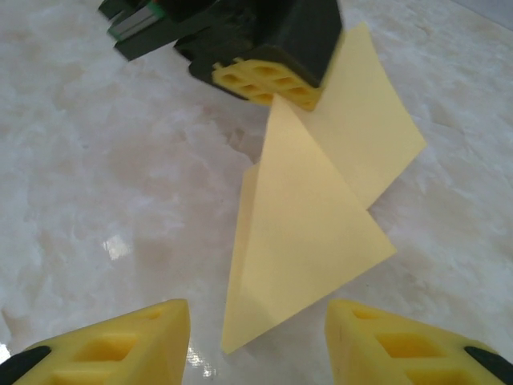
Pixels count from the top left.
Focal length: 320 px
[INFO] the paper at (x=309, y=233) offset from gripper (L/R): Right by 2.3 cm
[INFO] forward gripper travel left to the paper at (x=309, y=233): 5.3 cm
